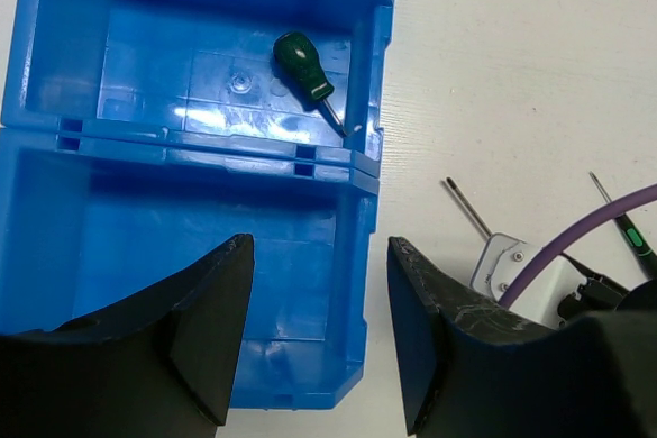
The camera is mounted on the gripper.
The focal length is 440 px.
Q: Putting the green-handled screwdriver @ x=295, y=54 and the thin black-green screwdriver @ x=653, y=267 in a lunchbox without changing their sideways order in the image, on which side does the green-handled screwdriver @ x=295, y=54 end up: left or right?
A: left
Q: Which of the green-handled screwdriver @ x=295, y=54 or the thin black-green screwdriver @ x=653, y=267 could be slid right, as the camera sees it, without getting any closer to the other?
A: the thin black-green screwdriver
